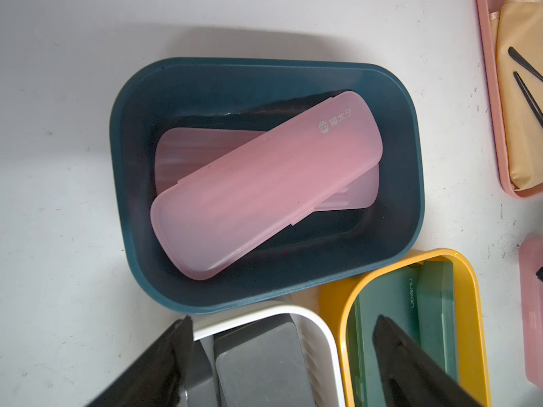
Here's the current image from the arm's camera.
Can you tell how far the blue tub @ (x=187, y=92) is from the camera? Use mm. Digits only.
181
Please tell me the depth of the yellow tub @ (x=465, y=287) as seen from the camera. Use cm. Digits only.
24.1
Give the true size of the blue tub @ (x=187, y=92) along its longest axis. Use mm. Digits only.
245
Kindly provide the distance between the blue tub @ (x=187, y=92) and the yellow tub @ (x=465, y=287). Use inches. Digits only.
12.6
